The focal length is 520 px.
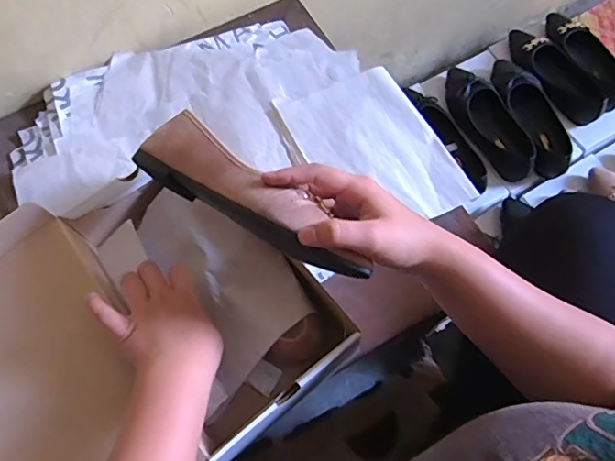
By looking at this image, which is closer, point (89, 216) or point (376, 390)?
point (89, 216)

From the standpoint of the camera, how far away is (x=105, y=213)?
0.559 m

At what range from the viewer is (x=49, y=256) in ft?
1.672

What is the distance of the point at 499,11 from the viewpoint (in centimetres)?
107.1

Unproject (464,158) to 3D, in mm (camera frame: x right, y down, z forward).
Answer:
(279, -130, 922)

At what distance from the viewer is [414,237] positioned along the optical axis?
0.392 meters

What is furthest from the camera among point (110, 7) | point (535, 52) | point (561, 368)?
point (535, 52)

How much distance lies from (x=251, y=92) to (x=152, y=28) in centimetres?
16.4

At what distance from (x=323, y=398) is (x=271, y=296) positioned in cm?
45.1

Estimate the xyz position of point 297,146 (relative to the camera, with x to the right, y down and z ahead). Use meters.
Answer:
(-0.012, -0.104, 0.632)

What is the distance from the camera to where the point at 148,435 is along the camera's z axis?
36.7 centimetres

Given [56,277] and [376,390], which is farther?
[376,390]

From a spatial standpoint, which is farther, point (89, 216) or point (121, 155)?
point (121, 155)

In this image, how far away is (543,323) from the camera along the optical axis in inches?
15.89

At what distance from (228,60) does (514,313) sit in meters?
0.481

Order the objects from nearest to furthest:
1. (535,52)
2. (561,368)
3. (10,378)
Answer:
(561,368), (10,378), (535,52)

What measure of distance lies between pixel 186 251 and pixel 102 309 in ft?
0.414

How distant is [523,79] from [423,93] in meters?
0.184

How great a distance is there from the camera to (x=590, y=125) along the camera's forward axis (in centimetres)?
96.9

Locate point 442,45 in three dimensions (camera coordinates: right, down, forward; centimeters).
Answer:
(28.5, -39.3, 107.8)

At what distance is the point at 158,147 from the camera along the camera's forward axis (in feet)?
1.478

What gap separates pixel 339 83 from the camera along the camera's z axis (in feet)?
2.188

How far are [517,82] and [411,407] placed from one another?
63.5 centimetres
